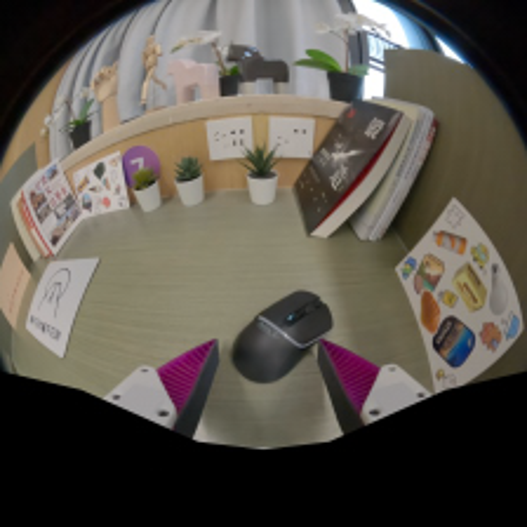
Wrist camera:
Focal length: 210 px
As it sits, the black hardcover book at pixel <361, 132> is 20.6cm tall.
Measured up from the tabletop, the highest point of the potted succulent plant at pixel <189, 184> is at 9.0cm.
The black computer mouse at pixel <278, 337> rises 3.6cm from the tabletop.
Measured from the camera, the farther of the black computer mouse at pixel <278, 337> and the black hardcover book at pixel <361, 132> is the black hardcover book.
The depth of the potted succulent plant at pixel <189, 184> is 35.0cm.
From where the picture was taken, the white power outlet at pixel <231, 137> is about 33.4cm away.
